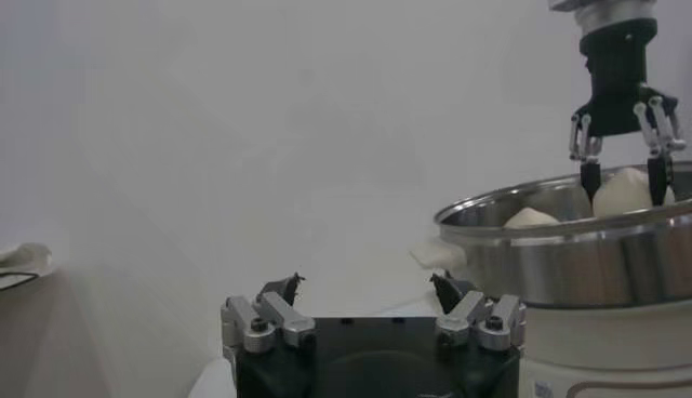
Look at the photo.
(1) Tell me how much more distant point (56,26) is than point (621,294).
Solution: By about 33.9cm.
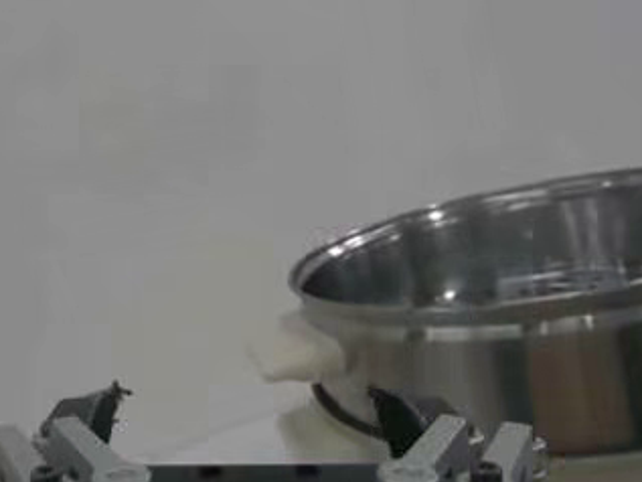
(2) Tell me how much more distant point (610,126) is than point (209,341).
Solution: By about 20.0cm.
